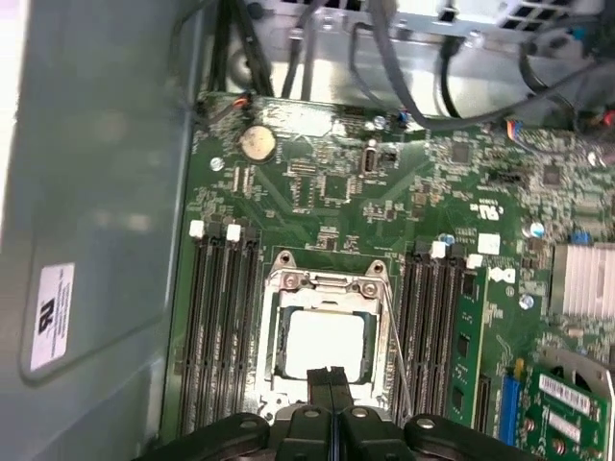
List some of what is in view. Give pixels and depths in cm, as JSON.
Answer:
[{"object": "cpu", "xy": [325, 342], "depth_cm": 21.8}]

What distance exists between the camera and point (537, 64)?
249 millimetres

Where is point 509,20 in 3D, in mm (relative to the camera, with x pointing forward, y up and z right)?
(231, 131, 125)

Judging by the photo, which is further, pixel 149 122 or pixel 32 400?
pixel 149 122

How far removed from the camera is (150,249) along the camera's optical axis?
0.188 m

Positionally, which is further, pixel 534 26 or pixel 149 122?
pixel 534 26

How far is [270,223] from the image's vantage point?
0.227 metres

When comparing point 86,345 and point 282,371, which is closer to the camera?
point 86,345

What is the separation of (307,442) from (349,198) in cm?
15.9

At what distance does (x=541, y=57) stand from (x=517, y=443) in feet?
0.794

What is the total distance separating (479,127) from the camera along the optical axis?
23.2 centimetres

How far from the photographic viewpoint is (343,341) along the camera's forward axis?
0.717 feet

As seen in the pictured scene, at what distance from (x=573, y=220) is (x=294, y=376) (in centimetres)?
19.4

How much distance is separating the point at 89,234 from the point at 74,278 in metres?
0.016

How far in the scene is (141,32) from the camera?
0.154 meters

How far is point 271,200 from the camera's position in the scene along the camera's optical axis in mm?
228

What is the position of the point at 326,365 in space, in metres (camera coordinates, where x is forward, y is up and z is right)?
(0.217, -0.075, 0.012)

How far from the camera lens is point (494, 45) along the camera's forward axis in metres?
0.247
